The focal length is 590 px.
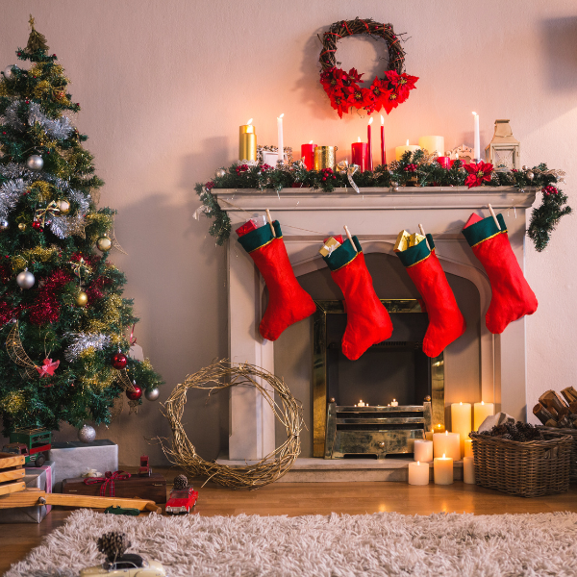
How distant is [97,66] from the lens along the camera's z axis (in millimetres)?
3303

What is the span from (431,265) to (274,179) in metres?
0.87

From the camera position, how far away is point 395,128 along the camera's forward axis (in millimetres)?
3279

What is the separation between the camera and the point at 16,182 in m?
2.66

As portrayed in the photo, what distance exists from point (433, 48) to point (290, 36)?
31.1 inches

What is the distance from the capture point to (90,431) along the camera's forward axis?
2.77m

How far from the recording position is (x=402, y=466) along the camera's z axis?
289cm

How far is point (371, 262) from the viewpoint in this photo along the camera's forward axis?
124 inches

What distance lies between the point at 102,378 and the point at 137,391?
0.62 feet

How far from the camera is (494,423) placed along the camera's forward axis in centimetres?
282

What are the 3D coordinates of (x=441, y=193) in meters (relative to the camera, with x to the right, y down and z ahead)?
(0.76, -0.47, 2.93)

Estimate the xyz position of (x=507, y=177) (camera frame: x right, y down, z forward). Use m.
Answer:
(1.08, -0.55, 2.93)

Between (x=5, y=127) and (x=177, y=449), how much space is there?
1.68 metres

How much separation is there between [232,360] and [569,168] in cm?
211

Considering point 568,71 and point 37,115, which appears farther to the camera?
point 568,71

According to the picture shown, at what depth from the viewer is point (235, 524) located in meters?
2.15

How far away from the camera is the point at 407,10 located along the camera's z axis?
328cm

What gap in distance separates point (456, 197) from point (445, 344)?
732 mm

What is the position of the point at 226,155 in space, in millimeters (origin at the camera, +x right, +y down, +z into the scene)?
(-342, -735, 3279)

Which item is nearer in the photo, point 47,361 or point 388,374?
point 47,361

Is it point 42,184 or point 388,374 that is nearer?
point 42,184
